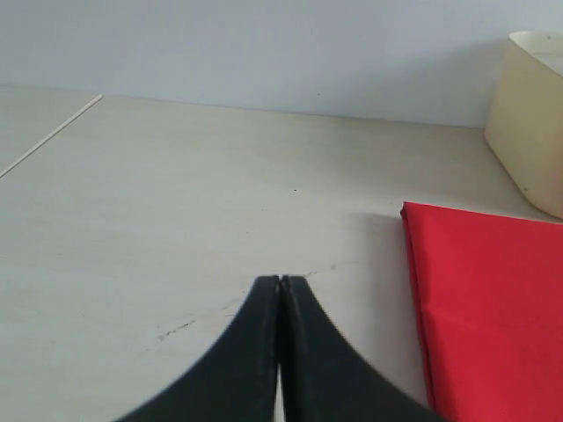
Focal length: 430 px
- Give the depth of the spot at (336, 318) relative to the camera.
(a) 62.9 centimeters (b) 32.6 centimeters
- (b)
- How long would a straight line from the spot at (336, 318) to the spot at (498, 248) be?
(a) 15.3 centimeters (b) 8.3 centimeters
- (a)
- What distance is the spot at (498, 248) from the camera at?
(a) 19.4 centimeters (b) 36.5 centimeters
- (b)
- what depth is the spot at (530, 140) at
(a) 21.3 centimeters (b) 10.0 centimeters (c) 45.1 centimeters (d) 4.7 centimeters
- (c)
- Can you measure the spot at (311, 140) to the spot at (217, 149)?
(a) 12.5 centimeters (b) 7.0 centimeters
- (a)
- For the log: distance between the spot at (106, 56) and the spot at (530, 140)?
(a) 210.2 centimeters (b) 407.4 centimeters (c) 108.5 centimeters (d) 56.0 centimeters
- (d)
